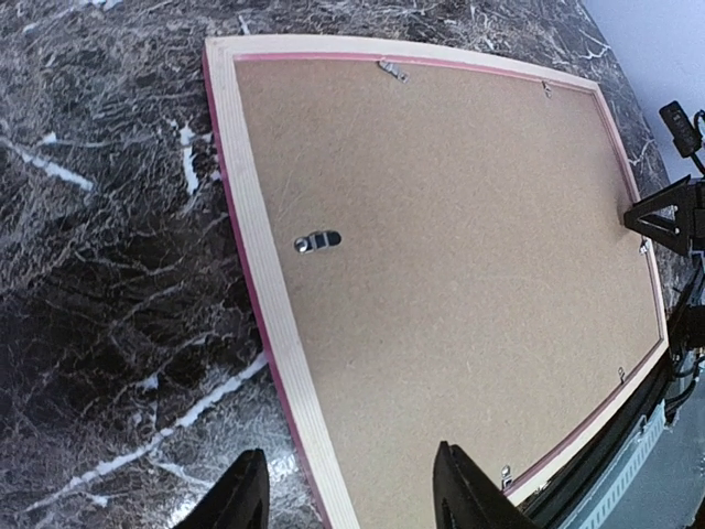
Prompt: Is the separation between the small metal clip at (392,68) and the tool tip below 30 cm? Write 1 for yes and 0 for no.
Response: 1

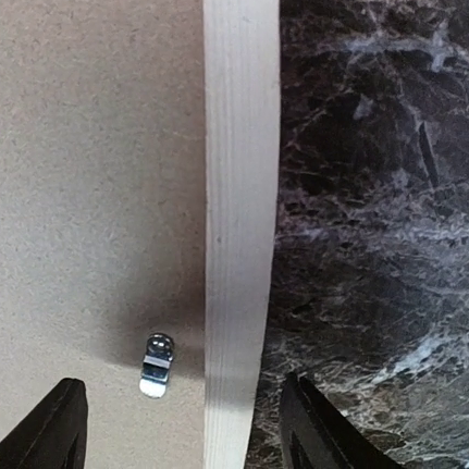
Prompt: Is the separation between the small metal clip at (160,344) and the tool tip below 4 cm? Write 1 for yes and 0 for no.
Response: 1

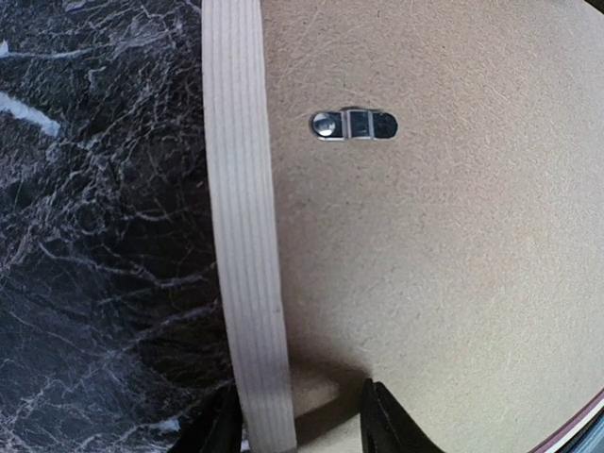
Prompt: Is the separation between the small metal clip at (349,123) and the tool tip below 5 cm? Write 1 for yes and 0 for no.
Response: 0

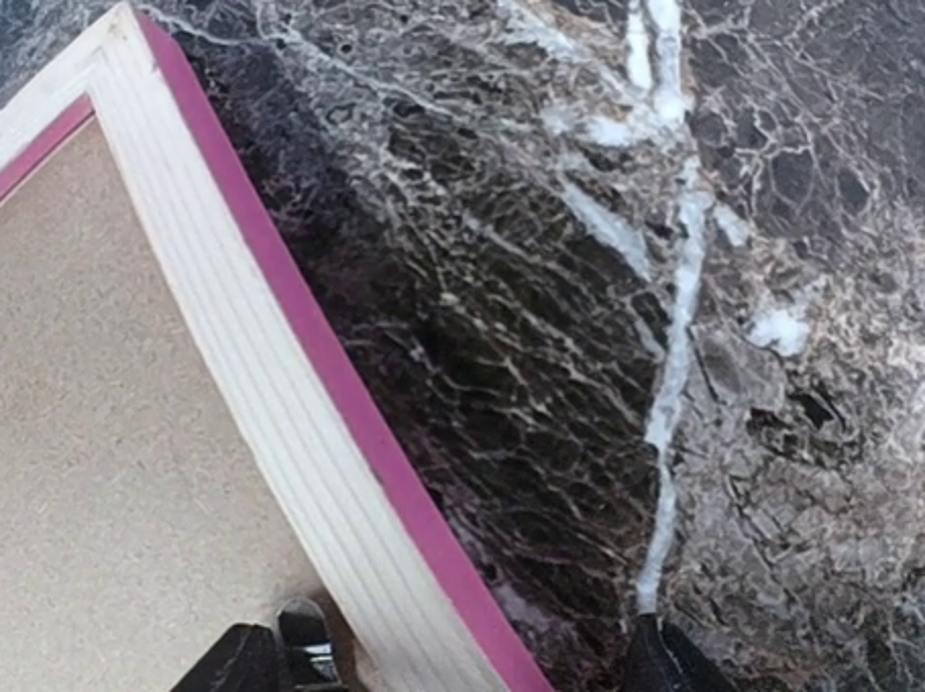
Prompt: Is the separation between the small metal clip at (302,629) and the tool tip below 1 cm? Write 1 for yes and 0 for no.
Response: 0

